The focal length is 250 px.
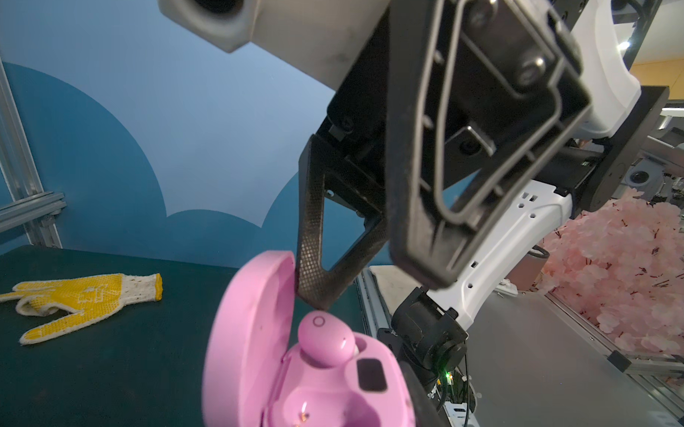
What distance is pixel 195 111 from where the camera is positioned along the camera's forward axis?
1.634 ft

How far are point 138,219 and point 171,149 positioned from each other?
17.7 cm

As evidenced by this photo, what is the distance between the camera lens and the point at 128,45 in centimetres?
45.0

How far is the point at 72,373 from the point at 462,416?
543 millimetres

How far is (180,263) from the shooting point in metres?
0.54

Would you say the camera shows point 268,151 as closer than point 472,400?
No

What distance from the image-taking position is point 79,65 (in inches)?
17.67

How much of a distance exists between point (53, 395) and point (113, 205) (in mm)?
373

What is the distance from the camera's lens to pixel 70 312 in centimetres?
36.5

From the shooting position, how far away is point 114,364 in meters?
0.32

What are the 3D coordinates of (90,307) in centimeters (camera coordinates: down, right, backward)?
(14.2, -41.0, -38.1)

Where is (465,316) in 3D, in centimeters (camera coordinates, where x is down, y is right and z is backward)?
(12.0, 15.2, -30.7)

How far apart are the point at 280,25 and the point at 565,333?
808 mm

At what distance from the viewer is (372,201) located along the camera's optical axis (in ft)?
0.44

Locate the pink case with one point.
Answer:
(251,356)

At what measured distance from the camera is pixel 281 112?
0.52 m

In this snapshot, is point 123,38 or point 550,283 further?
point 550,283

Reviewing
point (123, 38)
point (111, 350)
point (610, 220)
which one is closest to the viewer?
point (111, 350)
